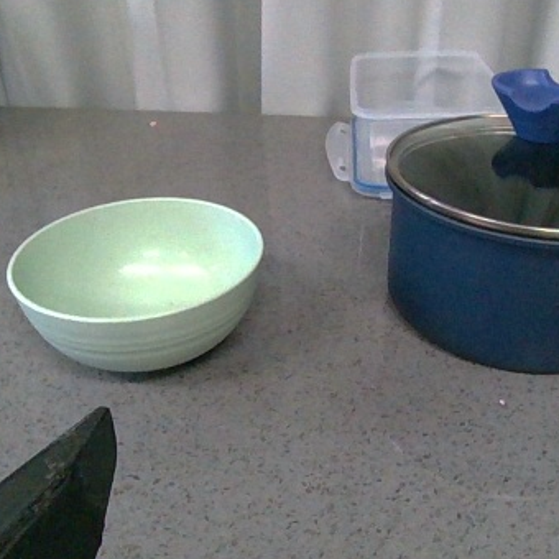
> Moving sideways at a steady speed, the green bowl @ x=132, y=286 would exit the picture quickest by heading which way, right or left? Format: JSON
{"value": "left"}
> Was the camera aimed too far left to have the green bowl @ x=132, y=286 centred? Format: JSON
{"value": "no"}
